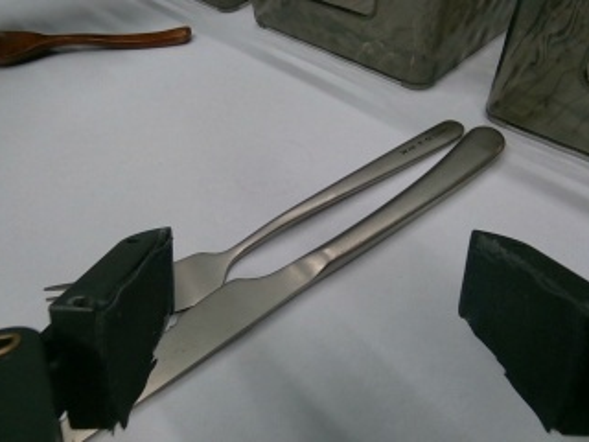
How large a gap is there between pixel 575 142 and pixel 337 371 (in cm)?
14.3

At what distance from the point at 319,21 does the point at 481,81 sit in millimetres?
100

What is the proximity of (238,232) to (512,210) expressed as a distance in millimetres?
112

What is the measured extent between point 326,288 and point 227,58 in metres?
0.19

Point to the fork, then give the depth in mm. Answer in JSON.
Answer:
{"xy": [330, 196], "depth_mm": 178}

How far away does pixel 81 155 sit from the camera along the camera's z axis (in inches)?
8.61

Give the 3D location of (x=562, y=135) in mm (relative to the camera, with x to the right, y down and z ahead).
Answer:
(117, -37, 179)

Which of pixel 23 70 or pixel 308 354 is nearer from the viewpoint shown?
pixel 308 354

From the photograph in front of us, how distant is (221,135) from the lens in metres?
0.22

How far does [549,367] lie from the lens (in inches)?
2.82

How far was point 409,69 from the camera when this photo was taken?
0.22 m

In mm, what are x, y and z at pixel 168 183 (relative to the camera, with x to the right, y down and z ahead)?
(-63, -19, 196)

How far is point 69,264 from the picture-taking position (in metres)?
0.17

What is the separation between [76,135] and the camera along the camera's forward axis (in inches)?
9.15

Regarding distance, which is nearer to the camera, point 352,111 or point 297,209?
point 297,209

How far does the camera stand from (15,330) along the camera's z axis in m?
0.06

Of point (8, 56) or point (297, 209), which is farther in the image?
point (8, 56)

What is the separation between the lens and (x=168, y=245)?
0.291 ft
